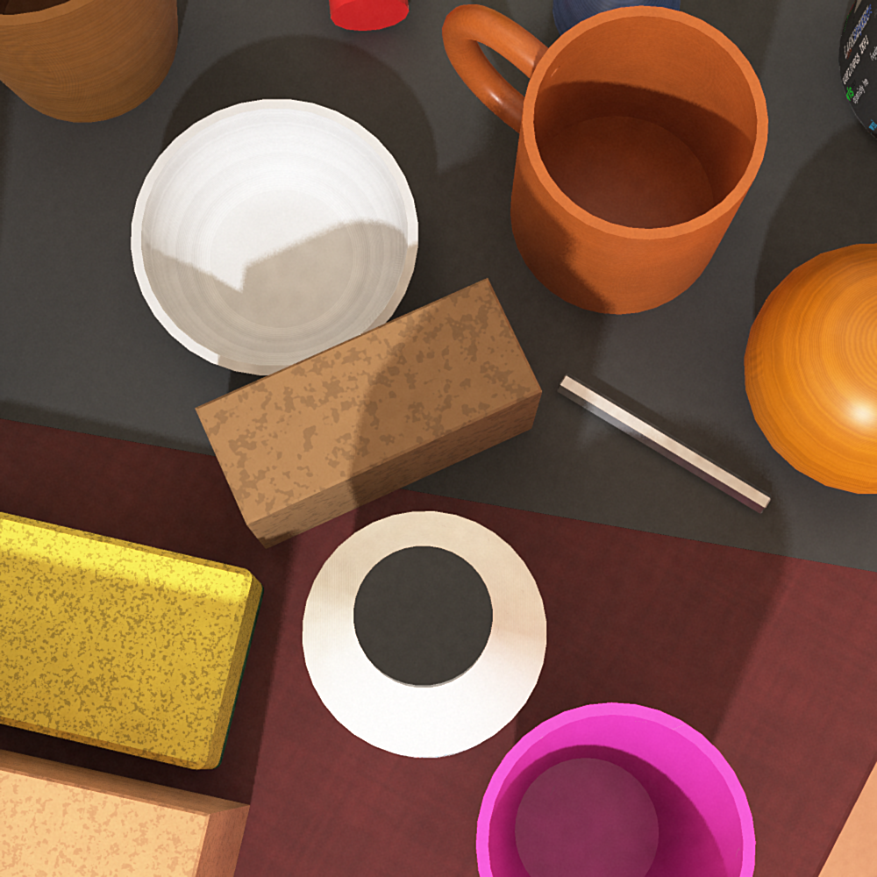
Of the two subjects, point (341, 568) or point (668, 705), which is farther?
point (668, 705)

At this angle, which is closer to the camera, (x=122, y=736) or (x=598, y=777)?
(x=122, y=736)

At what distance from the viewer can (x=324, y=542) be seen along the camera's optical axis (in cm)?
54.7

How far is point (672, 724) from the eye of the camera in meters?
0.45

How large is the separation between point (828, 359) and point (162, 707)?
21.0cm

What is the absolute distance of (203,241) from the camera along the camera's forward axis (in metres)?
0.56

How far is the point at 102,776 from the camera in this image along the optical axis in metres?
0.51

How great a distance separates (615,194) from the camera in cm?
56.3

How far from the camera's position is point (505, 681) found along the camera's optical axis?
414 mm

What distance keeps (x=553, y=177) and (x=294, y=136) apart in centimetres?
8.3

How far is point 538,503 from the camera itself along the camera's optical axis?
54.9 cm

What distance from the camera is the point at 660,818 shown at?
0.52 metres

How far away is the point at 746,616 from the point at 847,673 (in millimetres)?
35

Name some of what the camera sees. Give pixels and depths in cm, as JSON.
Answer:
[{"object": "bowl", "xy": [273, 234], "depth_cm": 56.0}, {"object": "mug", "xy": [619, 146], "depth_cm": 56.6}]

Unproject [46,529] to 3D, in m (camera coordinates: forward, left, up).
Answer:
(0.508, 0.112, -0.026)

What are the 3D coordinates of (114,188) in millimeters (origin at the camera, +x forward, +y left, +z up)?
(567, 104, 80)

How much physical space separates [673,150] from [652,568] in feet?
0.44

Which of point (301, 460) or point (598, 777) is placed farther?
point (598, 777)
